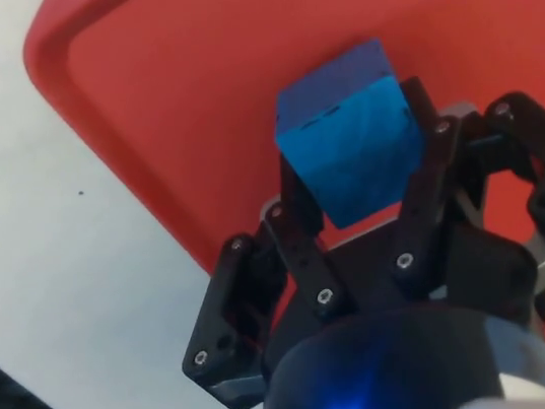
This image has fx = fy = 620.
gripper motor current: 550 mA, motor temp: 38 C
- camera to the tray seen at (201, 85) distance pls
(Unit: m) Round it. Just the number.
= 0.30
- Which is at less depth: point (200, 79) or point (188, 399)?
= point (200, 79)
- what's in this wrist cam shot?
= A black gripper is holding a blue block over a red tray that sits on a pale surface.
- Looking at this photo, what's the depth of point (174, 138)? (Unit: m) Round it. Just the number.
= 0.32
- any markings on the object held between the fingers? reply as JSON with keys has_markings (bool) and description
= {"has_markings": true, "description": "small dark marks along an edge"}
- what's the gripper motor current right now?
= 550 mA
- I wonder if point (243, 206) is further away from the camera than point (88, 29). Yes or no?
= Yes.
